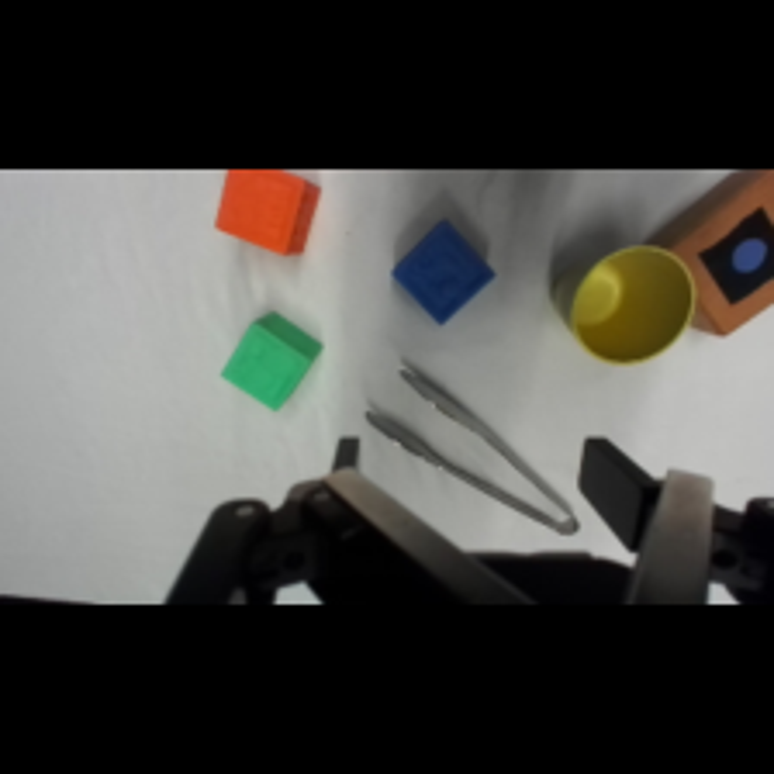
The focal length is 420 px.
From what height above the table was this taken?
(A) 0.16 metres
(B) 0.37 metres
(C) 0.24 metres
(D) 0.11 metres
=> B
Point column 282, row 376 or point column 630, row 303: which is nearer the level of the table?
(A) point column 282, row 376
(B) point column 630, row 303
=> B
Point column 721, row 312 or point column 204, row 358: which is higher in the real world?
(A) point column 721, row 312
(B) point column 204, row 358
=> A
